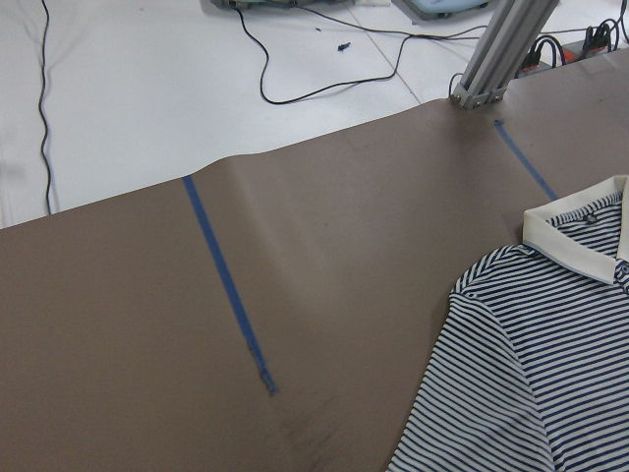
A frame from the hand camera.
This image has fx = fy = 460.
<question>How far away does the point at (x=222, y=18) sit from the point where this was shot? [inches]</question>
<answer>32.1 inches</answer>
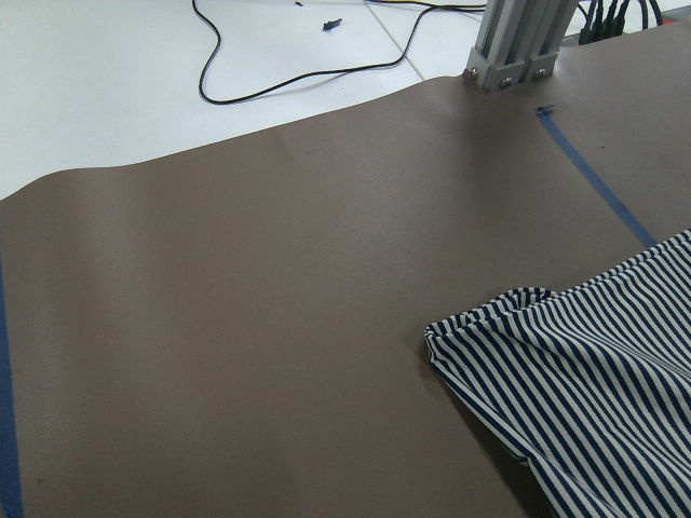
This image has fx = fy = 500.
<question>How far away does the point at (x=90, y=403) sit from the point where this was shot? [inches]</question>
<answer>10.6 inches</answer>
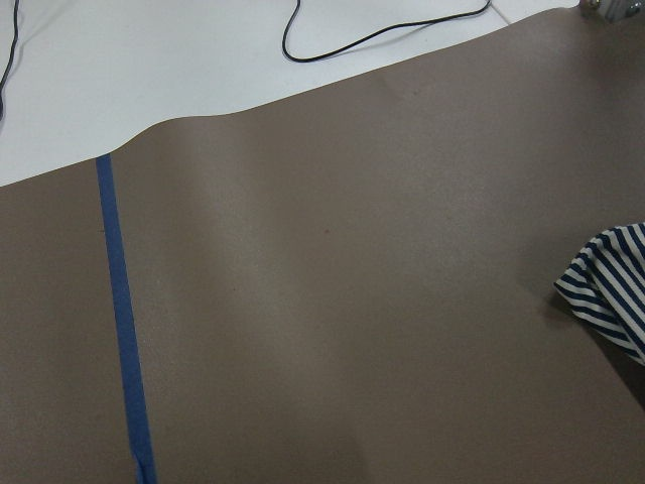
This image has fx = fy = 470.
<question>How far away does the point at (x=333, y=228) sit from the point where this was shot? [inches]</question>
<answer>10.8 inches</answer>
